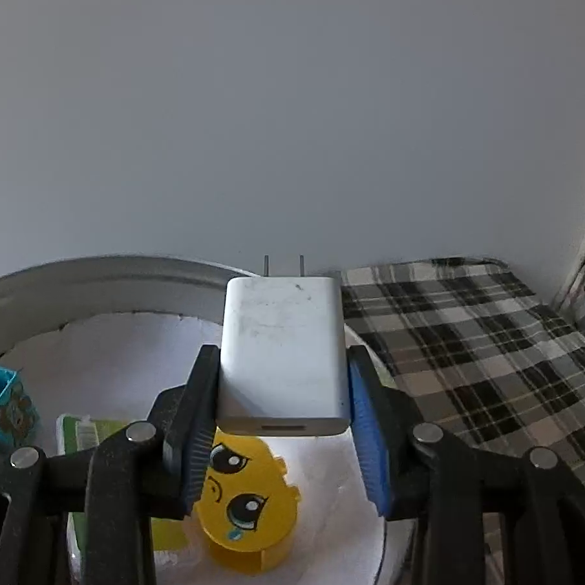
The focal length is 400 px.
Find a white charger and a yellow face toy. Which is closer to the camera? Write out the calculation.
White charger: pixel (284, 367), depth ≈ 10.2 cm
Yellow face toy: pixel (245, 510), depth ≈ 12.6 cm
Depths: 10.2 < 12.6
Closer: white charger
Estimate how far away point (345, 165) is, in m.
0.321
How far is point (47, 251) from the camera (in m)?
0.301
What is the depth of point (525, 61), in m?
0.302
